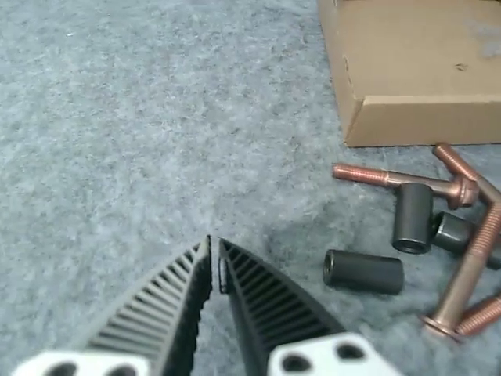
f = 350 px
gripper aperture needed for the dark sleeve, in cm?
1.6 centimetres.
